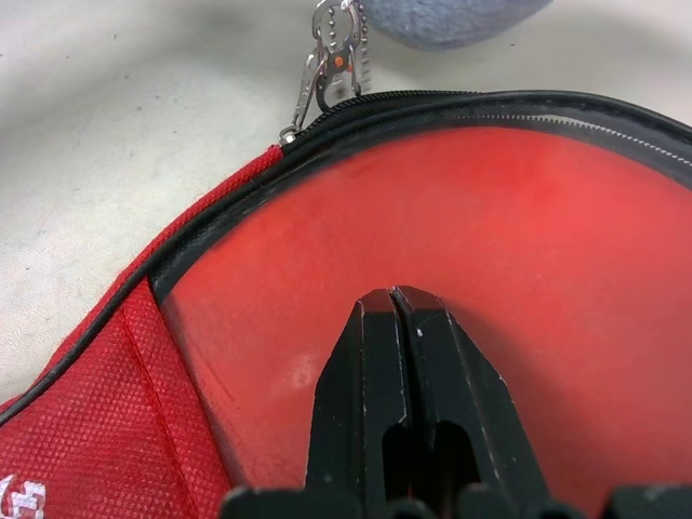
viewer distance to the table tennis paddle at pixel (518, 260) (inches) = 4.2
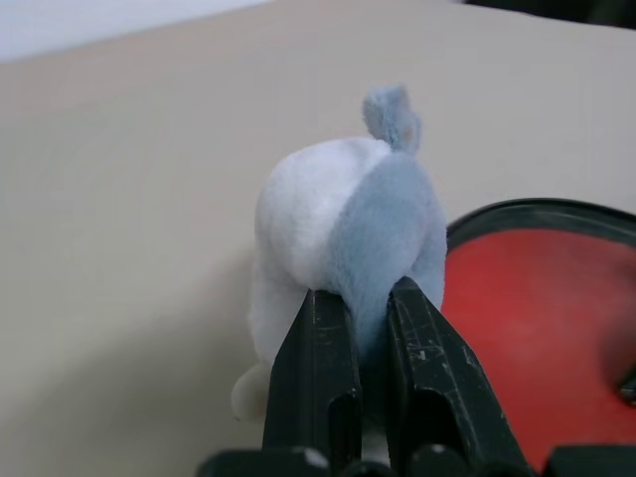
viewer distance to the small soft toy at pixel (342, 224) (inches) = 3.1
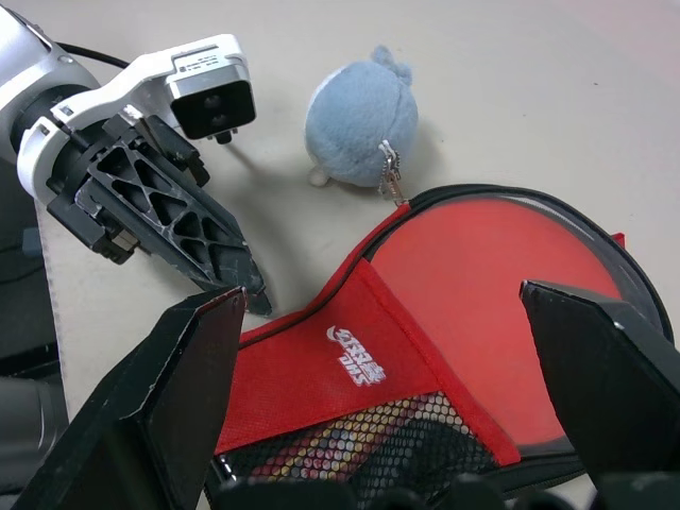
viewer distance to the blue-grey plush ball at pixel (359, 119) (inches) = 9.6
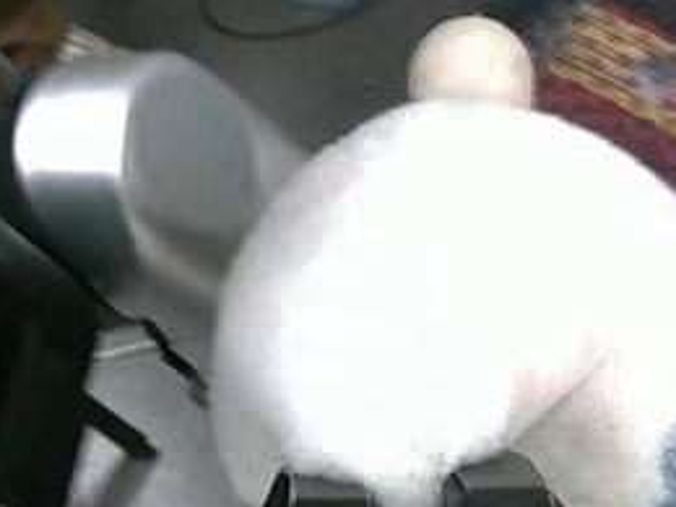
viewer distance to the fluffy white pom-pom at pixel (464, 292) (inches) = 3.6
